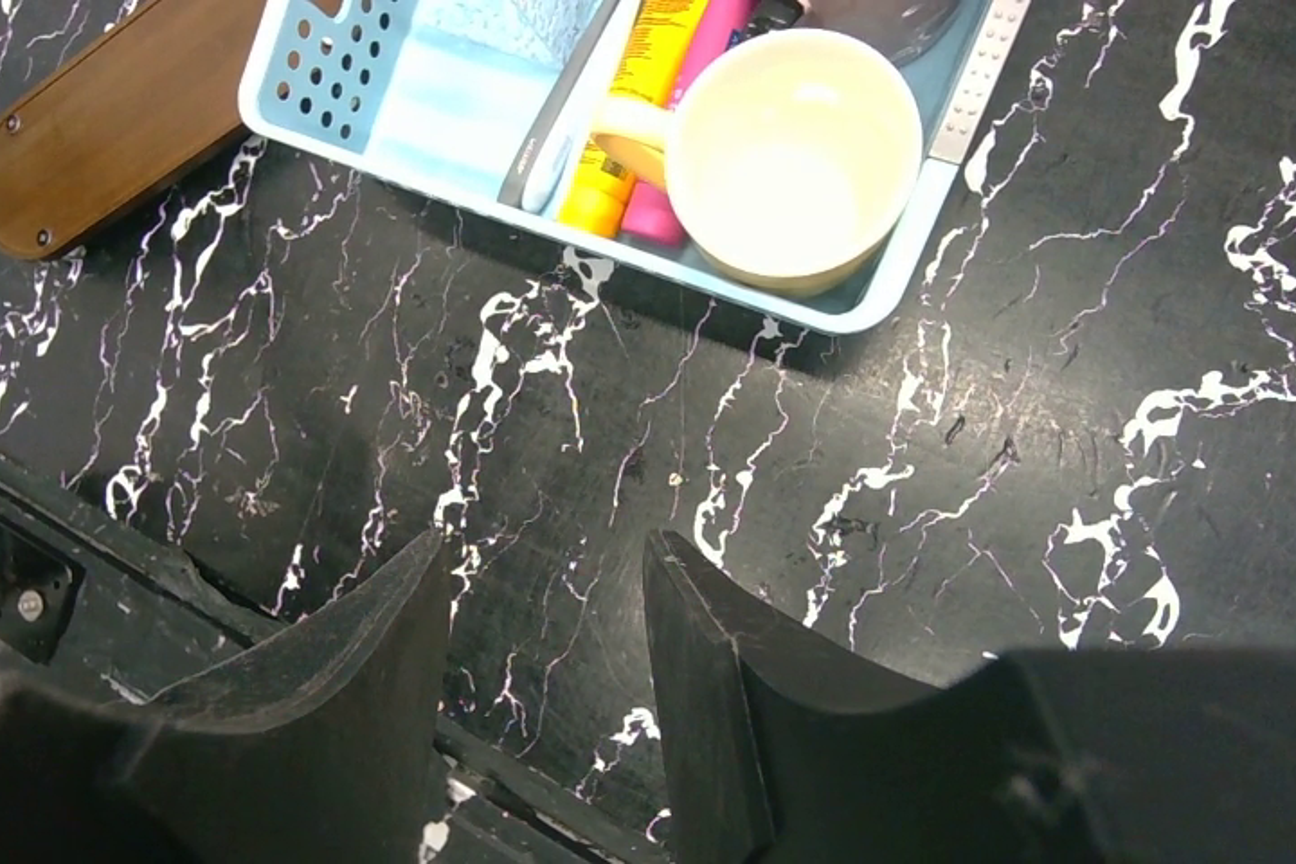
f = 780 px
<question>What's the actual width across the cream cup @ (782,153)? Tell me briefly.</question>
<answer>About 0.079 metres across.</answer>
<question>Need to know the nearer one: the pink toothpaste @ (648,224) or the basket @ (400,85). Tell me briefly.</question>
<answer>The pink toothpaste.</answer>
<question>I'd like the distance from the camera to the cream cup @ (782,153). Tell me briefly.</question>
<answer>Estimated at 0.255 metres.</answer>
